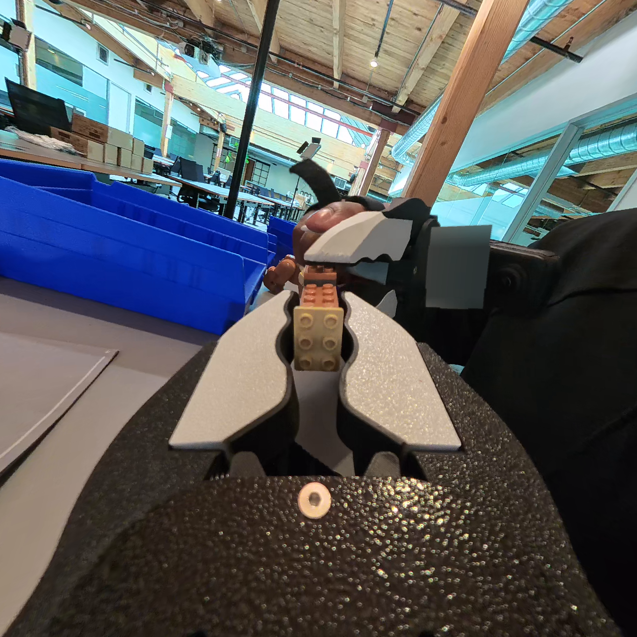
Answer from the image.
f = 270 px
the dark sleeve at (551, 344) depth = 9.7 in
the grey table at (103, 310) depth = 11.2 in
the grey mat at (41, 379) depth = 7.3 in
